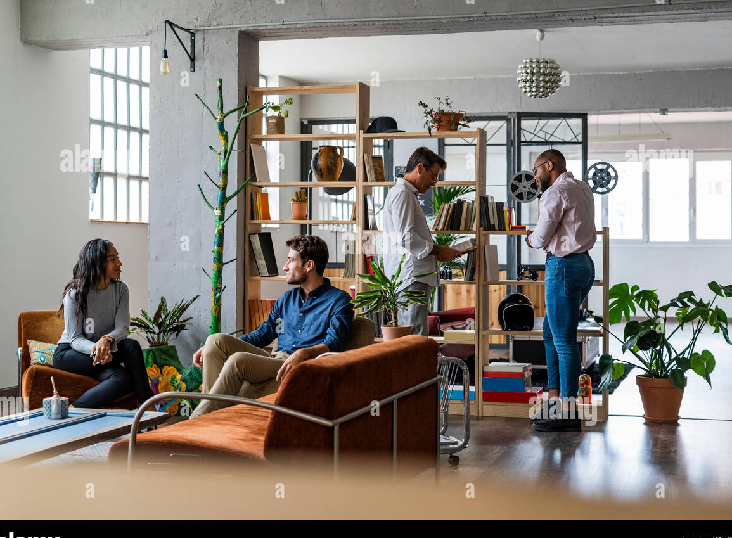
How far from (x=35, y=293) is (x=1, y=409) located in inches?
51.0

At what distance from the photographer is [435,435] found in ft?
10.8

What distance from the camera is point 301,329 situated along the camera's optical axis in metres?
4.06

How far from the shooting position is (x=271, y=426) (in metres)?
2.35

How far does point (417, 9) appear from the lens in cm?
533

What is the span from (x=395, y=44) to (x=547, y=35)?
149 cm

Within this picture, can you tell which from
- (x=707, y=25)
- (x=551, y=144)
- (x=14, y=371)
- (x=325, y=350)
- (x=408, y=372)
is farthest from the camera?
(x=551, y=144)

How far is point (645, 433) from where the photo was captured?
195 inches

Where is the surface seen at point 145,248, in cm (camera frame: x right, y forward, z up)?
(-205, 783, 19)

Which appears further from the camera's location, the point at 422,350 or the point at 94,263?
the point at 94,263

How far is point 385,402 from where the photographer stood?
2.66 metres

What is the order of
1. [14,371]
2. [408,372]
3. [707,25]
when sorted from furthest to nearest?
[707,25], [14,371], [408,372]

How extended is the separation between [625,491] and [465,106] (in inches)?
276

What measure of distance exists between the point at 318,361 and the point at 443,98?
8165 millimetres

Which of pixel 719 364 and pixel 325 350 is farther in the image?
pixel 719 364

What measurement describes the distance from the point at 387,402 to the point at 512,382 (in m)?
3.04

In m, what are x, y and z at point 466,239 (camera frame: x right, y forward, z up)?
(1.35, 11.32, 0.40)

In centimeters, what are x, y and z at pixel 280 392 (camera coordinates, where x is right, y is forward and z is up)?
(-24, 232, -34)

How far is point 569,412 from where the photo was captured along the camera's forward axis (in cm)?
513

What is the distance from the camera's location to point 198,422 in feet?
9.64

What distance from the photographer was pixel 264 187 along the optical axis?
6.34m

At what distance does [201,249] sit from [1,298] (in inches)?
60.4

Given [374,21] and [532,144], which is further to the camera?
[532,144]
